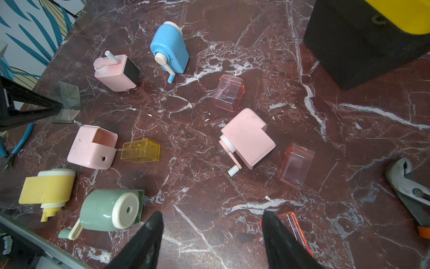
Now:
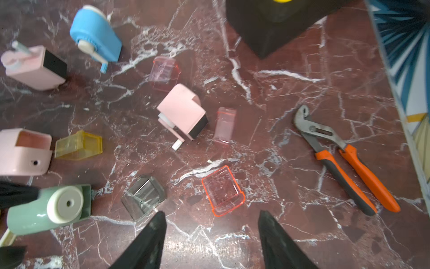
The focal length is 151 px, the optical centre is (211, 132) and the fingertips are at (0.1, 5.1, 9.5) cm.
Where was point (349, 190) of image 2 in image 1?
out of view
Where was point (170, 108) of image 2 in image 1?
[237, 134]
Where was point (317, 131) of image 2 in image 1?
[424, 197]
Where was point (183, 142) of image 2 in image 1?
[240, 169]
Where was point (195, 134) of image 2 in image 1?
[256, 165]
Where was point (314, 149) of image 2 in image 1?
[417, 220]
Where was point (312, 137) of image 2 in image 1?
[415, 203]
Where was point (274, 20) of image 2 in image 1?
[390, 53]
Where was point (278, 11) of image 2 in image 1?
[402, 44]
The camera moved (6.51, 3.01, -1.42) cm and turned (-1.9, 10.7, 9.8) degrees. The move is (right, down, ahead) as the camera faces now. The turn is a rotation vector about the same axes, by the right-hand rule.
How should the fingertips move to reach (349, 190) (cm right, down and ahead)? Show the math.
In image 1: out of view, so can't triangulate
Depth ~ 24.3 cm
Right of the camera ~ 22.4 cm
Down from the camera ~ 8.8 cm
From the fingertips = (right, down, depth) - fingertips = (22.4, 8.8, 24.3) - (0.1, 5.1, 9.5) = (22.3, 3.7, 14.8) cm
Between the fingers? no
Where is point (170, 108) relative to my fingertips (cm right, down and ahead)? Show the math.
In image 1: (237, 134)
Lens distortion: small
Corrected for the turn = (237, 134) rotated by (1.9, -10.7, -9.8) degrees = (208, 127)
Shift in x = 208 - 170 = 38 px
Pixels from centre = 208 - 211 = -3 px
Depth = (focal length * move right - pixels from centre * move ahead) / shift = (151 * 6.51 - (-3) * (-1.42)) / 38 = (983.01 - 4.26) / 38 = 978.75 / 38 = 25.8 cm
Right of the camera ~ -7.0 cm
Down from the camera ~ -3.8 cm
From the fingertips = (right, down, depth) - fingertips = (-7.0, -3.8, 25.8) - (0.1, 5.1, 9.5) = (-7.1, -8.9, 16.3) cm
Between the fingers? no
